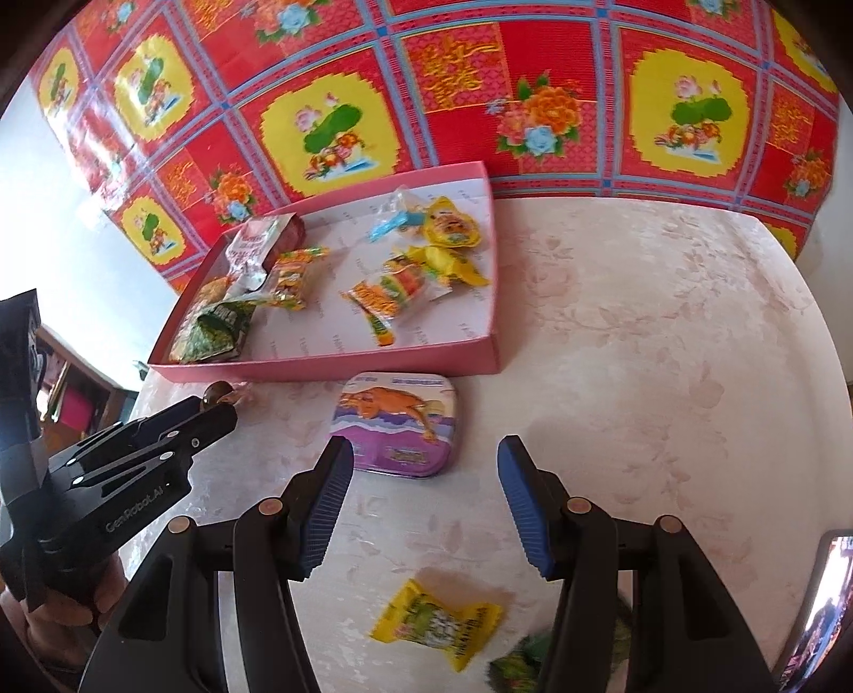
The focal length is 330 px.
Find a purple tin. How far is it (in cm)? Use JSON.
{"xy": [400, 427], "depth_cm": 13.8}
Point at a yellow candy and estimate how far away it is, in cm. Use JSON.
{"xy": [439, 623], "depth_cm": 8.7}
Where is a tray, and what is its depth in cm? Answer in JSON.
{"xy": [329, 368], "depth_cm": 16.3}
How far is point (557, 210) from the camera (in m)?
0.217
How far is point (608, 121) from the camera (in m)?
0.164
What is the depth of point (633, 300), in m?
0.159
